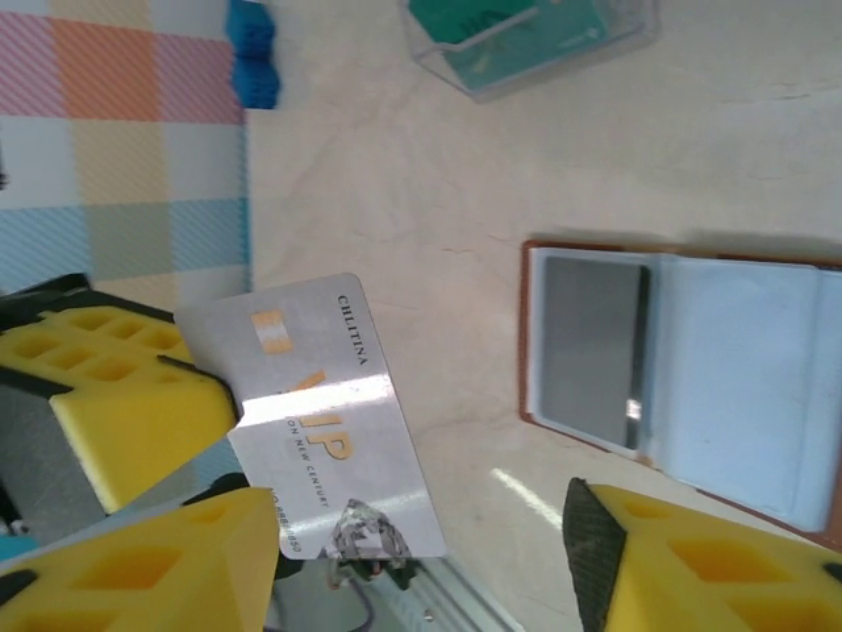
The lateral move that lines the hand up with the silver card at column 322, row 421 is 2.6cm left.
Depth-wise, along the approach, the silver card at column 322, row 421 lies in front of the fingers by 4.2cm.
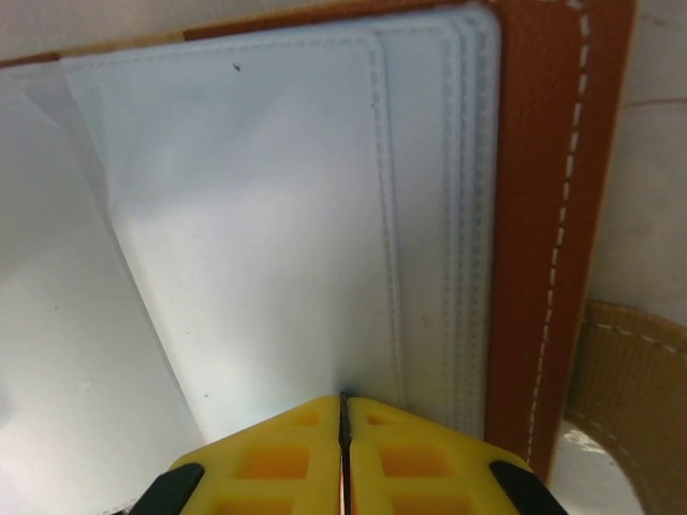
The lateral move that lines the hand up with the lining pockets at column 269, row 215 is 1.3cm left.
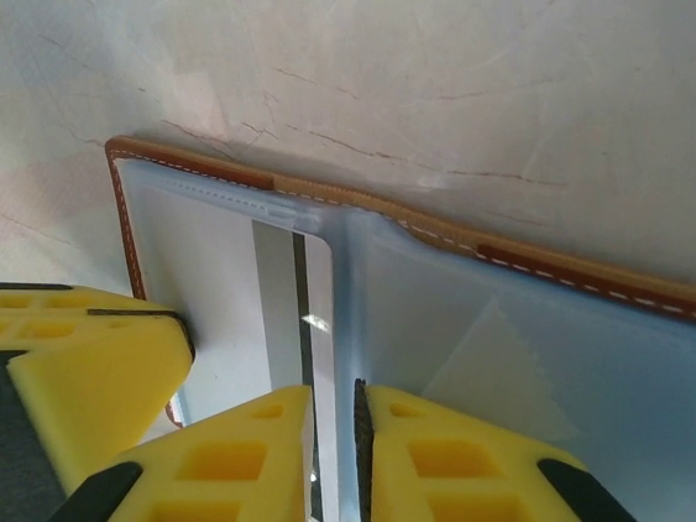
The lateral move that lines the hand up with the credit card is 1.6cm left.
